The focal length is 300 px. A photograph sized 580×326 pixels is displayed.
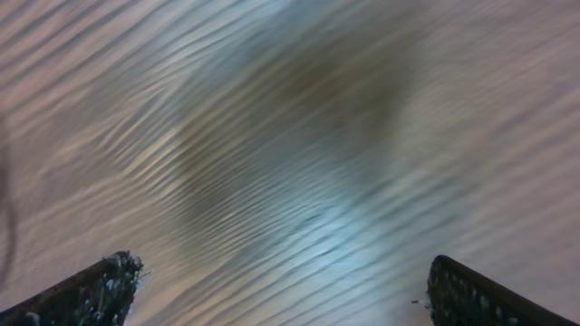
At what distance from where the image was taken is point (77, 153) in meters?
0.145

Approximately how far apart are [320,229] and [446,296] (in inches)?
3.12

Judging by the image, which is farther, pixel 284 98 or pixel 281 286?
pixel 281 286

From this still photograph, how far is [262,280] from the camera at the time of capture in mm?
172

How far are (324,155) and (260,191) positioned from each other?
0.038 metres

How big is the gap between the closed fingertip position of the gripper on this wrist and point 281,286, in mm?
88

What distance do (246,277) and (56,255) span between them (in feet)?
0.363

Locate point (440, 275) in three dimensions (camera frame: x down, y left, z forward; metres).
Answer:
(0.034, -0.046, 0.088)

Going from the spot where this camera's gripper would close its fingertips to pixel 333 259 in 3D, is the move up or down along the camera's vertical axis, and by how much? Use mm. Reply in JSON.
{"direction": "down", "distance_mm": 20}

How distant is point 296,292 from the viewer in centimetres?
17.5

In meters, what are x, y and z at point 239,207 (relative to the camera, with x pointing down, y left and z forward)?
(0.024, 0.025, 0.154)

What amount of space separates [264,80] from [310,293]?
0.412 ft

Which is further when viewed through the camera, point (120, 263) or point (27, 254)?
point (27, 254)

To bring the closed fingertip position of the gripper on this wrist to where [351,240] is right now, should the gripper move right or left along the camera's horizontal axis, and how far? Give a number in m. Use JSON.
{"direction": "right", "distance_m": 0.035}

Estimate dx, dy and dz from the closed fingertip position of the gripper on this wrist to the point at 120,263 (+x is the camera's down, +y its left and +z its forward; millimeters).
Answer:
(-5, 48, -11)

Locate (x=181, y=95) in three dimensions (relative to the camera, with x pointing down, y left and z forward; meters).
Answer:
(-0.030, 0.048, 0.134)

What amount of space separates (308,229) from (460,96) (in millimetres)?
98

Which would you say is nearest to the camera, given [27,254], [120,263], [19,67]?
[120,263]

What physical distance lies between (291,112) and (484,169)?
100mm

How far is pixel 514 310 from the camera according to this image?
0.061 m

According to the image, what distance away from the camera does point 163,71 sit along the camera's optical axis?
130 mm

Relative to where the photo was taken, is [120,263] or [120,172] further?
[120,172]

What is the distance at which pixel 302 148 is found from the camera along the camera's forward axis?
0.467 ft

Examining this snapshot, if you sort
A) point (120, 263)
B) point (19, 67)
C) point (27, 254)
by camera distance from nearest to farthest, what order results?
point (120, 263)
point (19, 67)
point (27, 254)

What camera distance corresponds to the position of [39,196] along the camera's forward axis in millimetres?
154

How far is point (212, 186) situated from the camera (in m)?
0.150

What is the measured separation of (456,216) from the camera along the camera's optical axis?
154 millimetres
